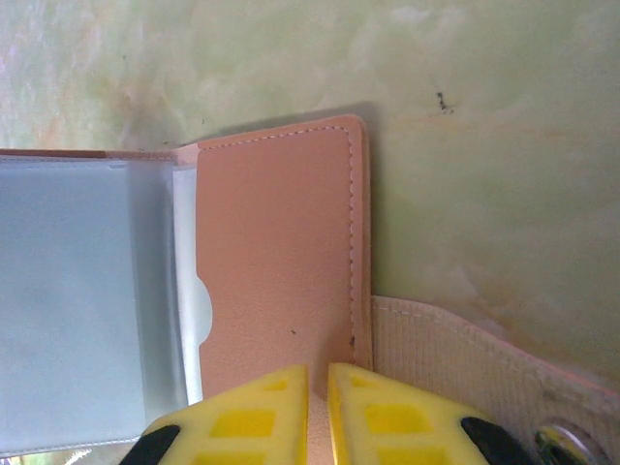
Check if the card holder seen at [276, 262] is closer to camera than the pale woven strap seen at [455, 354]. No
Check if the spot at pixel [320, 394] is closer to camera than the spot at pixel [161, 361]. Yes
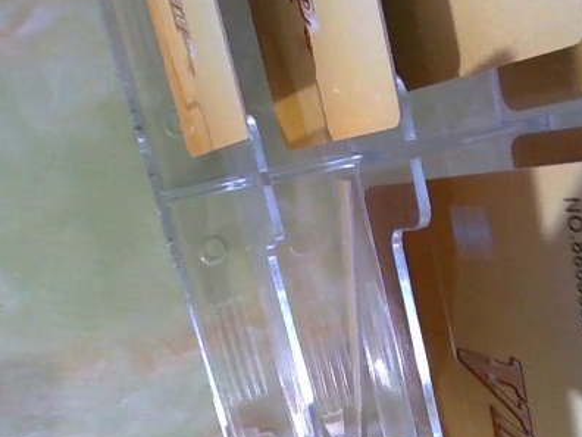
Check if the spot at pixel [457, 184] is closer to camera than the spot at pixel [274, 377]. Yes
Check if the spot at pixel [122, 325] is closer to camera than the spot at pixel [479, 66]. No
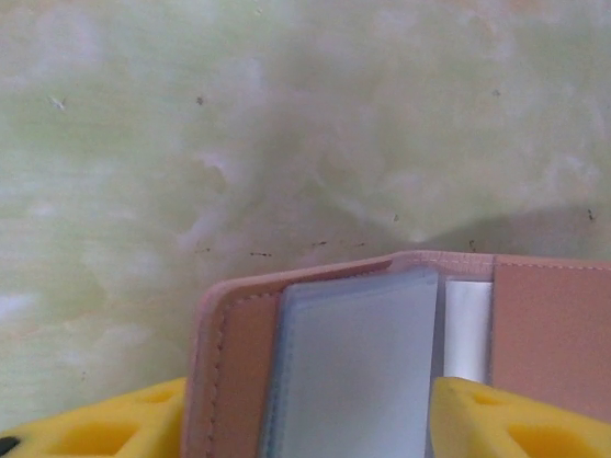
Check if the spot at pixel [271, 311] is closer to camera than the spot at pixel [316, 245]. Yes
